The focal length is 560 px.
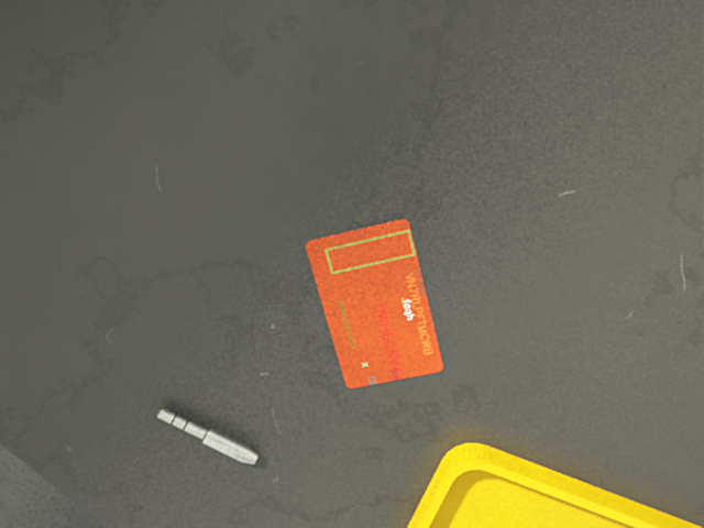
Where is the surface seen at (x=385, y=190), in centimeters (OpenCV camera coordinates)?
(1.7, -3.6, 27.6)

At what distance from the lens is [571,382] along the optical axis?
0.297 metres

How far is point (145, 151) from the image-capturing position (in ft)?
0.920

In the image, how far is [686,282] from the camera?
0.906 feet

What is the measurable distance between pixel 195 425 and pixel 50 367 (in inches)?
3.56

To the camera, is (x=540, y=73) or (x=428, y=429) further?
(x=428, y=429)

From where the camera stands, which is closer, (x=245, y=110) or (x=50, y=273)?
(x=245, y=110)

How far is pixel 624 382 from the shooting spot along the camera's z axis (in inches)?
11.59

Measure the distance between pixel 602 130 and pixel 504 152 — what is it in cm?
4.5

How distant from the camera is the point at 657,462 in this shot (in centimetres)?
30.6

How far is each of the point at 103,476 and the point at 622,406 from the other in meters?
0.303

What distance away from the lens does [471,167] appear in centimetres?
26.9

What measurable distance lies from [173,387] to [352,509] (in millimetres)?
128

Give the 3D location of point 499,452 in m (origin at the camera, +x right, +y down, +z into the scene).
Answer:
(0.082, 0.105, 0.311)

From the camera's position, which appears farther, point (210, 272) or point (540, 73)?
point (210, 272)

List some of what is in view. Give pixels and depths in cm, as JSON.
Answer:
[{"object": "plug", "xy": [211, 437], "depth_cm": 31.6}, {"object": "card", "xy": [375, 304], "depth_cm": 29.3}]

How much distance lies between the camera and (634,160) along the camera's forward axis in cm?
26.2

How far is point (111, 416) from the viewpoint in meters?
0.328
